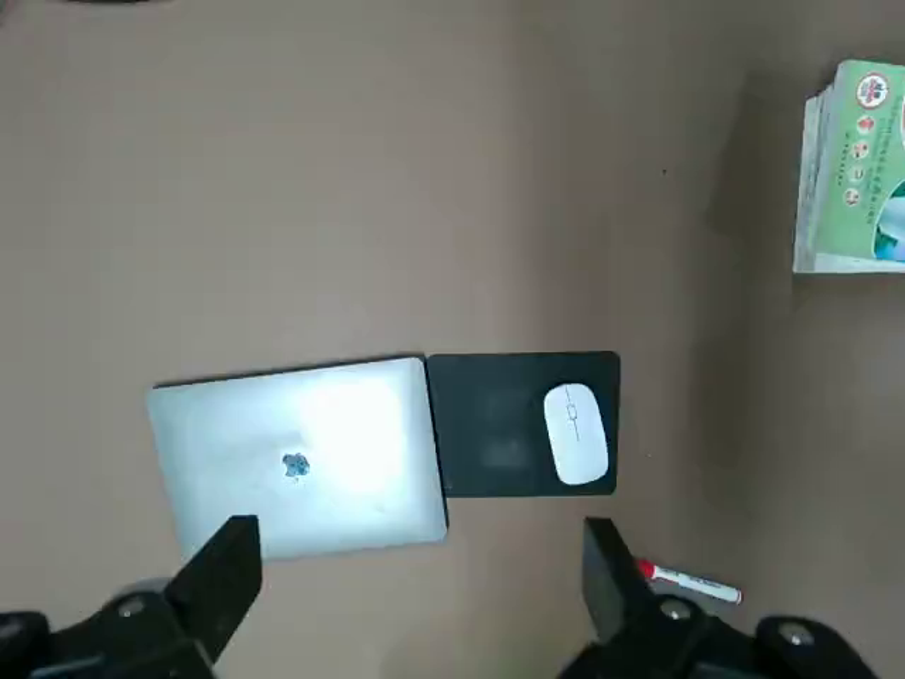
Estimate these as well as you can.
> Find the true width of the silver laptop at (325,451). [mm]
Approximately 209 mm
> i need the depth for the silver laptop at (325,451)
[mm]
Approximately 598 mm
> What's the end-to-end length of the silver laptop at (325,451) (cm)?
Approximately 30.3 cm
